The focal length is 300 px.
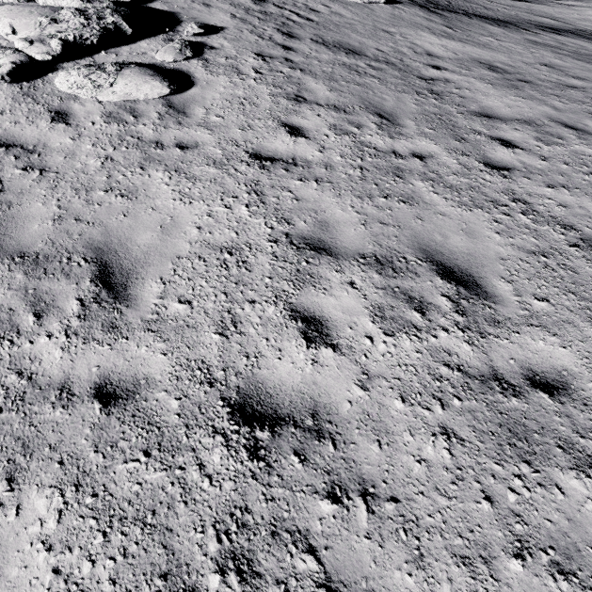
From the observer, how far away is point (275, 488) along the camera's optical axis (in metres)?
2.34

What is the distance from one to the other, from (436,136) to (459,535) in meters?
6.26

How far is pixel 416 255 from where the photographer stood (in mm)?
3884

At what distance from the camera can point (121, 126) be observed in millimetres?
5311

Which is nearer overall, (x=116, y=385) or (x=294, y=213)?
(x=116, y=385)

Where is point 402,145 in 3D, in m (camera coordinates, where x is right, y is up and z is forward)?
(1.96, 2.78, 5.56)

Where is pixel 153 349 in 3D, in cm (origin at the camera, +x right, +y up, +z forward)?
(-143, -54, 302)

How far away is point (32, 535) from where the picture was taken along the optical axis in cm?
213

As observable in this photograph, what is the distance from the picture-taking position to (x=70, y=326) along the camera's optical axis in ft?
10.3

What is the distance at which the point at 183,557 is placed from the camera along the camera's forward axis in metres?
2.06

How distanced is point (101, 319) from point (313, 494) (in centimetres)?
270

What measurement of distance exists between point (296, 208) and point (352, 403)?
2779 millimetres

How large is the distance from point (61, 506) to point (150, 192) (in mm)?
3785

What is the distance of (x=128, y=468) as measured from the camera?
2.39 meters

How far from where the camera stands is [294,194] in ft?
14.9

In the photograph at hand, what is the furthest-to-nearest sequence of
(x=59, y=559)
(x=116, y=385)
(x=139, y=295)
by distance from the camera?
(x=139, y=295)
(x=116, y=385)
(x=59, y=559)

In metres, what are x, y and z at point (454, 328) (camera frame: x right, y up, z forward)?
(1.71, -0.36, 3.27)

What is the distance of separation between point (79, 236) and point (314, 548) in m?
4.23

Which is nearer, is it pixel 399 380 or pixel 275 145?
pixel 399 380

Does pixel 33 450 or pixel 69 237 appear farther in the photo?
pixel 69 237

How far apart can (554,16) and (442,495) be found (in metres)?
29.4

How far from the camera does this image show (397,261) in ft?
12.5

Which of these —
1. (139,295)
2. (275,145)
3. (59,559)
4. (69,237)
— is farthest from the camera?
(275,145)
